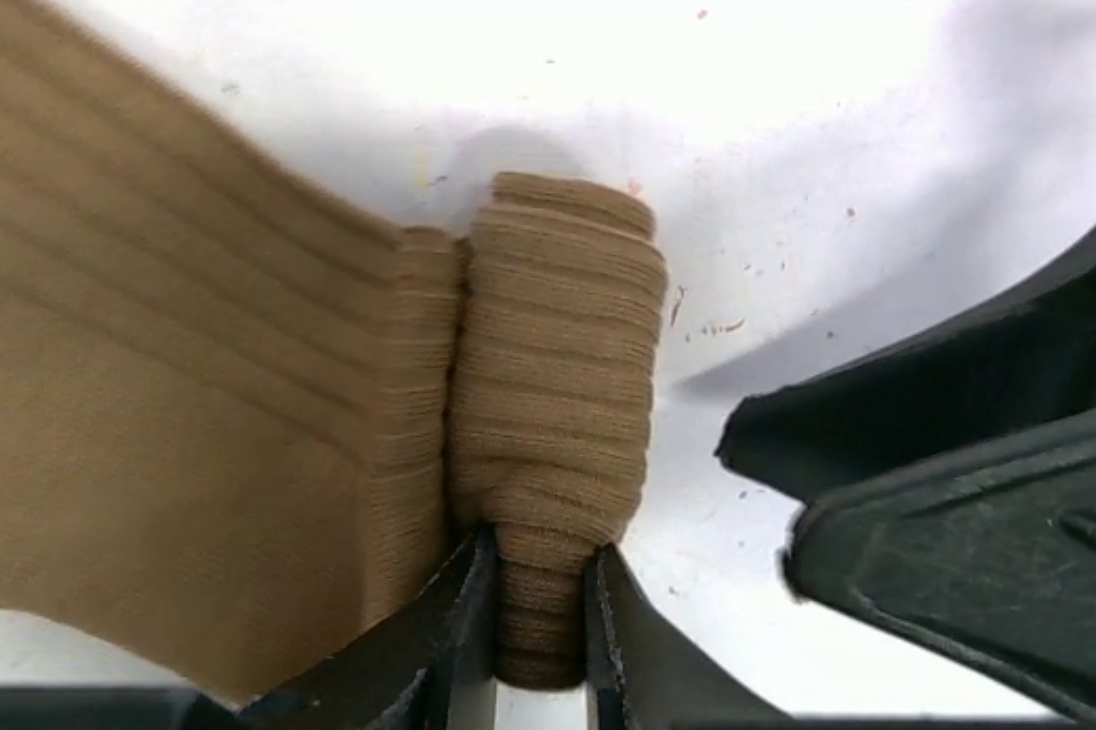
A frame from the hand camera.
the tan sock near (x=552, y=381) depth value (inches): 5.4
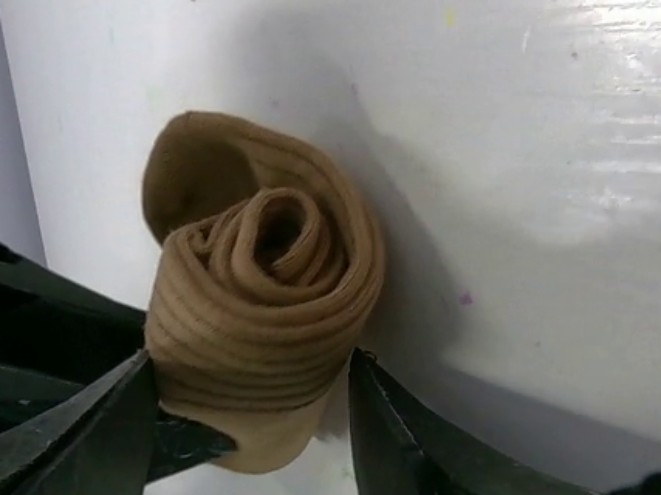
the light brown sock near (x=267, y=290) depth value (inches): 5.1
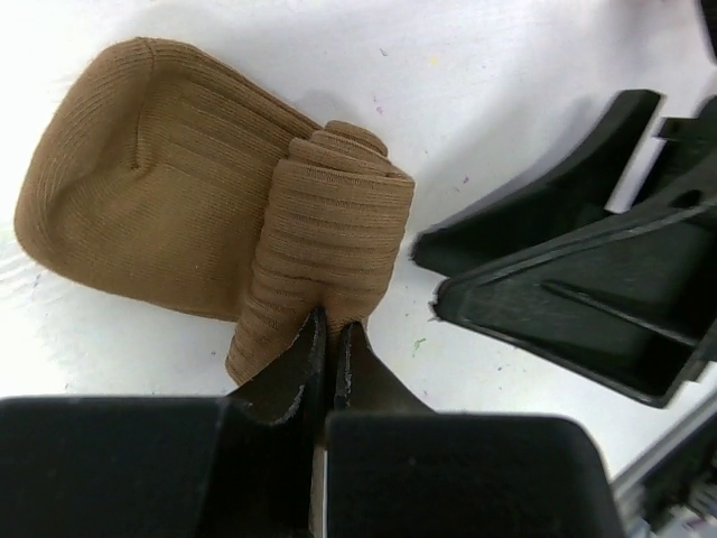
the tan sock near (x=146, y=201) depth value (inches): 5.2
